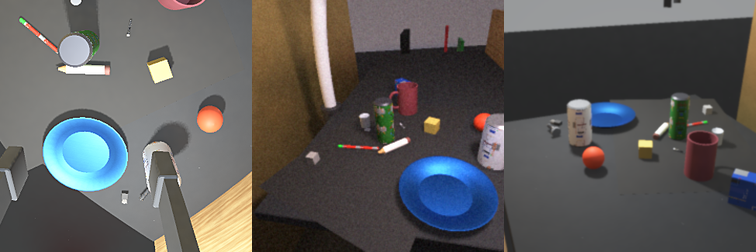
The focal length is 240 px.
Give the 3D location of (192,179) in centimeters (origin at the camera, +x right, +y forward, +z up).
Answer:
(17.1, 59.8, -13.5)

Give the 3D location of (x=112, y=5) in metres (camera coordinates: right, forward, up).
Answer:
(-0.024, 0.432, 0.232)

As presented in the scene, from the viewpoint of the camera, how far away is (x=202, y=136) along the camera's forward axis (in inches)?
21.64

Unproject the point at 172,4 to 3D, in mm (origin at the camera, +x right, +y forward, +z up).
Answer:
(79, 367, 201)

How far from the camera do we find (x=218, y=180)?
603 millimetres

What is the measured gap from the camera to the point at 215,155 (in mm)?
571

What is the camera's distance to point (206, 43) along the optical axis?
0.463 m

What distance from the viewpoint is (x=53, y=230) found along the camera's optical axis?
1.504m

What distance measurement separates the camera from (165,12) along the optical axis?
0.438 meters

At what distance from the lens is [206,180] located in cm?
60.2

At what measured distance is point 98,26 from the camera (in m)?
0.448

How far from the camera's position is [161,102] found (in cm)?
51.5
